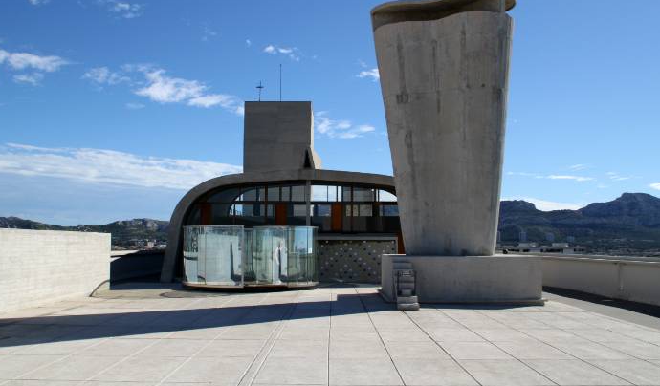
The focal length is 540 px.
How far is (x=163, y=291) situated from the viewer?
18.9 m

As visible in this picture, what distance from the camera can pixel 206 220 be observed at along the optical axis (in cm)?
2548

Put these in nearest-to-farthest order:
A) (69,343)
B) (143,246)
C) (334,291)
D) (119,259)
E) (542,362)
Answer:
1. (542,362)
2. (69,343)
3. (334,291)
4. (119,259)
5. (143,246)

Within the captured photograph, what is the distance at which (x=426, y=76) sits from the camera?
14.6 metres

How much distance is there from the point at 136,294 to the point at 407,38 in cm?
1178

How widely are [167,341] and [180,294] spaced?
8.45m

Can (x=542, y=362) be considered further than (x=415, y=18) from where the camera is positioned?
No

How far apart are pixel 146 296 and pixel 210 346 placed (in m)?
8.98

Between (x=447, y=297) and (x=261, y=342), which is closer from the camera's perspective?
(x=261, y=342)

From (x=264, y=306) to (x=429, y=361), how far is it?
7327 mm

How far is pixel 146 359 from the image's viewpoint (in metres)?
8.12

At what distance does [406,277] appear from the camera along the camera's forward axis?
13.6 metres

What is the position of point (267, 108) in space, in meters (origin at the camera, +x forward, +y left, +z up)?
(42.71, 4.94, 6.69)

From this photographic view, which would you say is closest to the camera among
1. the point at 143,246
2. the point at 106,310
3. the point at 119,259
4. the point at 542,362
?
the point at 542,362

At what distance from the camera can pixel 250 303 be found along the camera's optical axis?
599 inches

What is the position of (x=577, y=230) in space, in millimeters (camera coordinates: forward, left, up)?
(61067, -27850, -4239)

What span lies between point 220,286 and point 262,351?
33.3 feet

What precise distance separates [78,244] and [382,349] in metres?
11.4

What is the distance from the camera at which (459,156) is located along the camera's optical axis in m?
14.4

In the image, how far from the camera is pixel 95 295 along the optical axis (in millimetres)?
16959

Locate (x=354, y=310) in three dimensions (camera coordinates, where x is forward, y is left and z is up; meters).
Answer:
(13.57, -0.61, -2.91)

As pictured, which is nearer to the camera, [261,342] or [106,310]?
[261,342]

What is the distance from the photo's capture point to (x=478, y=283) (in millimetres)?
14262
